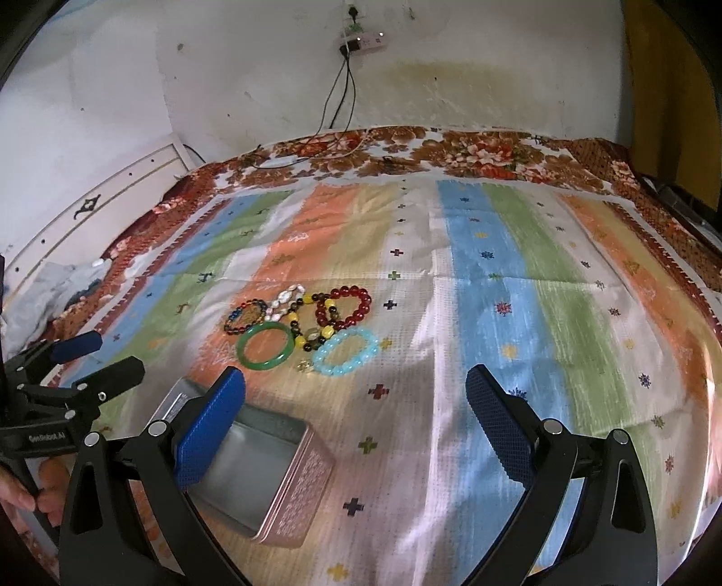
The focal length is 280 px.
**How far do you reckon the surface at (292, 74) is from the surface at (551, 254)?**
108.2 centimetres

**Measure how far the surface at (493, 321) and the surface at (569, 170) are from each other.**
77.0 centimetres

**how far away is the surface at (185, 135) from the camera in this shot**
101.0 centimetres

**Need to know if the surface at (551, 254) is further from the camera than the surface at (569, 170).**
no

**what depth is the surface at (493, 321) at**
29.8 centimetres

